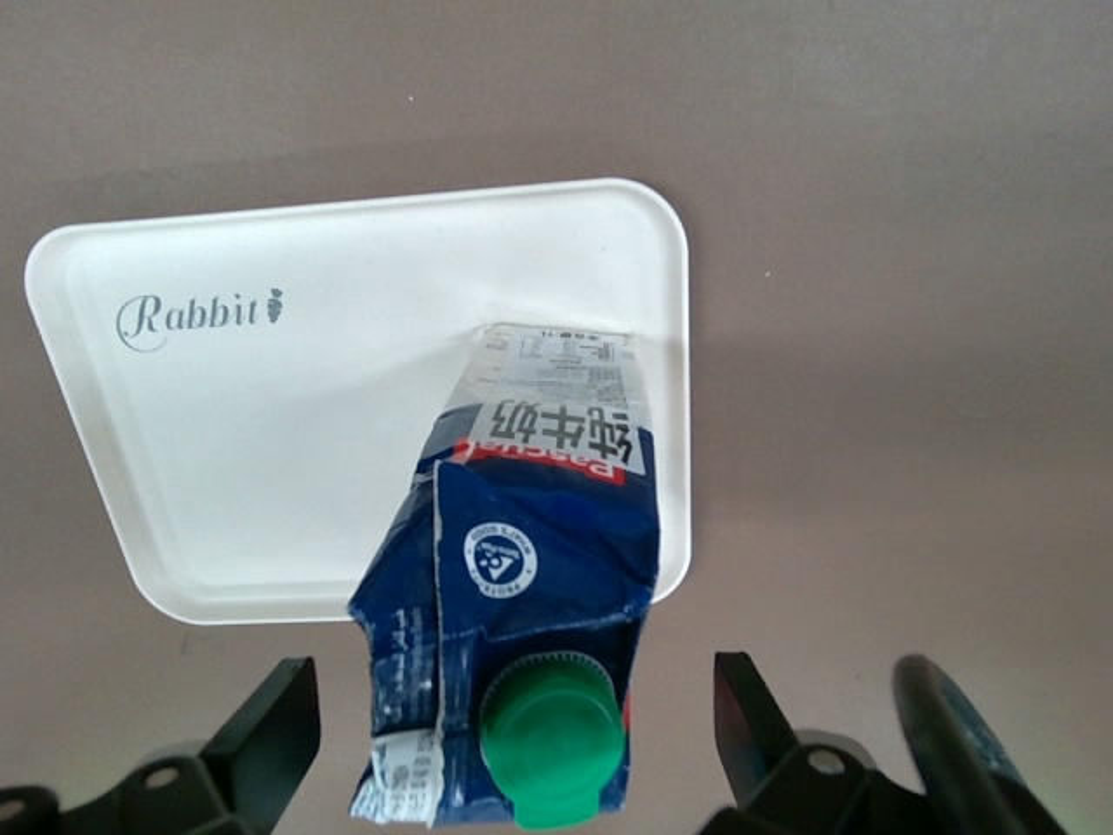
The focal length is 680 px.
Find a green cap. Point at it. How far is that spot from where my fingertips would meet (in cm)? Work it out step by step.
Where the fingertips would meet: at (516, 665), depth ≈ 16.4 cm
Green cap: at (550, 717), depth ≈ 14.0 cm
Ahead = object depth − fingertip depth = 14.0 − 16.4 = -2.4 cm
Right of the fingertips ≈ 0.9 cm
Down from the fingertips ≈ 0.2 cm
Straight-line distance = √(ahead² + right² + down²) = √((-2.4)² + 0.9² + 0.2²) = 2.6 cm
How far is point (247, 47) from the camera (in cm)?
28.1
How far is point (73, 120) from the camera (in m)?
0.295
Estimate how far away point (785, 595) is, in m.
0.371
